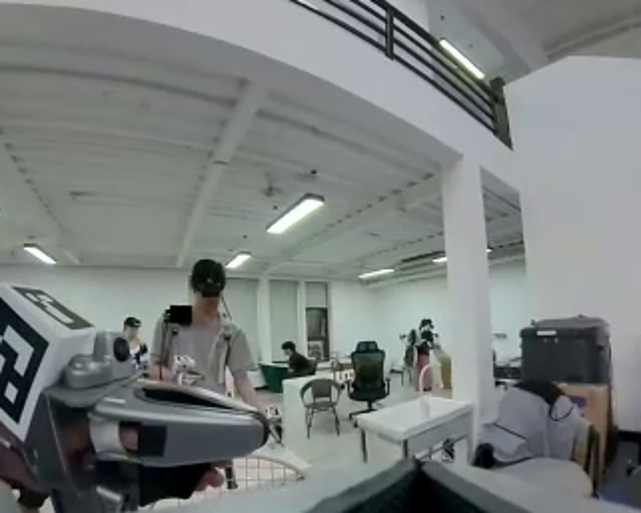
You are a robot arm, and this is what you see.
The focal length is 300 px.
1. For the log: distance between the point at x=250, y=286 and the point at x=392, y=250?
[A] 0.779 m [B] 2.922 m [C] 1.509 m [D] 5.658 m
B
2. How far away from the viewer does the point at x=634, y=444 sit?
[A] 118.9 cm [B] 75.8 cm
A
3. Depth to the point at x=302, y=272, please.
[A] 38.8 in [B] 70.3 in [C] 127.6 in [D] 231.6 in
D
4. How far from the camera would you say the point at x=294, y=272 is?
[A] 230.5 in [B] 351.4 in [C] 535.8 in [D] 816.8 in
A
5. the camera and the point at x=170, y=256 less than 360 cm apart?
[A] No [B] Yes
A
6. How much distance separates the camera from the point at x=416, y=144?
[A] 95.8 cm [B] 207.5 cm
B
